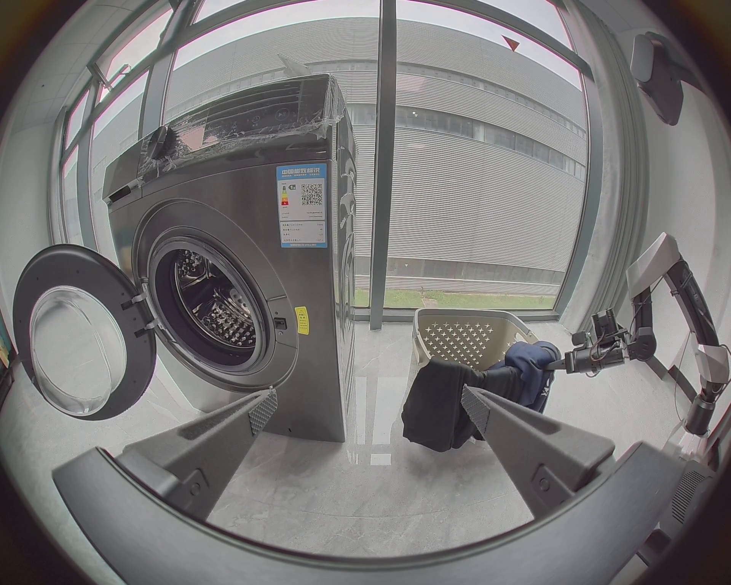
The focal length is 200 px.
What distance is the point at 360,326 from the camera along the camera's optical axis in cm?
111.4

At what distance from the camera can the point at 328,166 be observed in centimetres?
21.5

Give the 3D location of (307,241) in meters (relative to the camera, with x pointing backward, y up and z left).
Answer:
(-0.256, 0.069, 0.077)

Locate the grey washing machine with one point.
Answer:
(251, 251)

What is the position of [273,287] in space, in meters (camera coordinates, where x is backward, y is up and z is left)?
(-0.295, 0.007, 0.144)

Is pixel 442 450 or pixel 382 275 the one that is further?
pixel 382 275

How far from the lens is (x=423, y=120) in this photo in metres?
0.76

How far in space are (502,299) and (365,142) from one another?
1.27 meters

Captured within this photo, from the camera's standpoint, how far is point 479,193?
2.974 feet

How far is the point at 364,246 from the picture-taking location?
38.46 inches

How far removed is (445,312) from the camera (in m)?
0.61

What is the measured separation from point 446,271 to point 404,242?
12.21 inches

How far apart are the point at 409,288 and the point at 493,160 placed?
2.884 ft

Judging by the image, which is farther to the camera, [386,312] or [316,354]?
[386,312]

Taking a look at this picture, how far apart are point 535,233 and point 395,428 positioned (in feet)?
4.44

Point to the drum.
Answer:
(214, 306)

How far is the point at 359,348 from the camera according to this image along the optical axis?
3.127 ft

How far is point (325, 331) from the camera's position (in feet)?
1.05

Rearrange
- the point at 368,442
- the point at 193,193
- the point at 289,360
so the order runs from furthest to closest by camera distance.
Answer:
the point at 368,442, the point at 289,360, the point at 193,193
